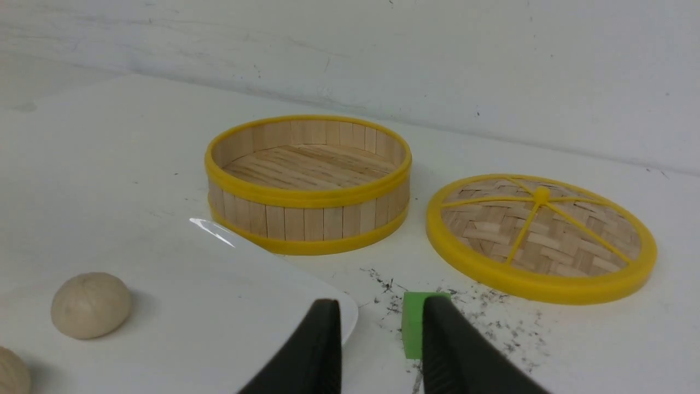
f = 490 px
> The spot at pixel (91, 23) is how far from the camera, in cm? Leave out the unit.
103.5
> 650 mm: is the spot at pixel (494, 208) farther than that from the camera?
Nope.
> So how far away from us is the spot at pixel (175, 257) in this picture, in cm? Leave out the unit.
45.7
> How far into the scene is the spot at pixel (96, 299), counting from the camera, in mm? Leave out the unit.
356
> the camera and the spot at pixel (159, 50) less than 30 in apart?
Nope.
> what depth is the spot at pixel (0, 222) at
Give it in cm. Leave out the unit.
50.9
